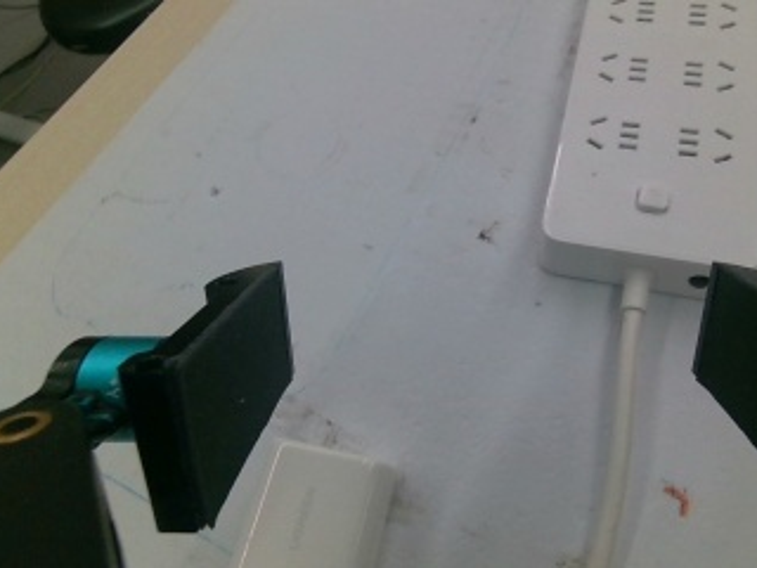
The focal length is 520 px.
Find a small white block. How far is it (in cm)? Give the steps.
Location: (315, 507)
Opposite edges: (261, 503), (384, 528)
Size in pixels = √((384 - 261)² + (528 - 503)²) = 126 px
True size ≈ 4.6 cm
Distance = focal length · true size / size in pixels = 520 · 4.6 / 126 = 19.0 cm
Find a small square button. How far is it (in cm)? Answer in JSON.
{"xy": [654, 195], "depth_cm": 21.1}
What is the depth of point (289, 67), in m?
0.324
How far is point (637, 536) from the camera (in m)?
0.187
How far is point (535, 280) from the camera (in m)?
0.238
